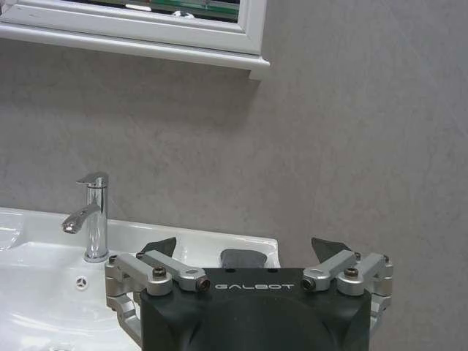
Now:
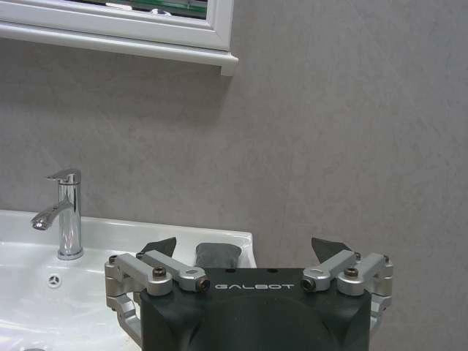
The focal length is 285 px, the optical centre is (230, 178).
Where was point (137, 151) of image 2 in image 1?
[163, 155]
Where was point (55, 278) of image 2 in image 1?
[82, 280]
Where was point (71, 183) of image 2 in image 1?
[99, 186]
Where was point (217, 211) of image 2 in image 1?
[242, 217]
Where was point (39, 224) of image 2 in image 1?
[69, 227]
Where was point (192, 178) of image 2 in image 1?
[218, 182]
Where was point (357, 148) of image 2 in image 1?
[388, 155]
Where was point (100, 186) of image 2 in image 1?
[126, 189]
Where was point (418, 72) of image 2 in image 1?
[456, 75]
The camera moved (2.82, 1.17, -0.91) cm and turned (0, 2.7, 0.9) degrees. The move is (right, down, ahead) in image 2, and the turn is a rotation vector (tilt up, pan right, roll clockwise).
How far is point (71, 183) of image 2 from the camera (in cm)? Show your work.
Match in image 1: (99, 186)
Lens distortion: small
With the camera's turn undone = (99, 186) rotated by (0, -2.7, -0.9) degrees = (83, 188)
Parallax in x = 83 − 71 = 12 px
Pixels from centre = 83 − 230 = -147 px
Depth = (focal length × move right − pixels from centre × move ahead) / parallax = (285 × 2.82 − (-147) × (-0.91)) / 12 = (803.7 − 133.77) / 12 = 669.93 / 12 = 55.8 cm
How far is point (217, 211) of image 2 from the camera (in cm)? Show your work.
Match in image 1: (242, 217)
Lens distortion: small
With the camera's turn undone = (242, 217) rotated by (0, -2.7, -0.9) degrees = (229, 217)
Parallax in x = 229 − 217 = 12 px
Pixels from centre = 229 − 230 = -1 px
Depth = (focal length × move right − pixels from centre × move ahead) / parallax = (285 × 2.82 − (-1) × (-0.91)) / 12 = (803.7 − 0.91) / 12 = 802.79 / 12 = 66.9 cm
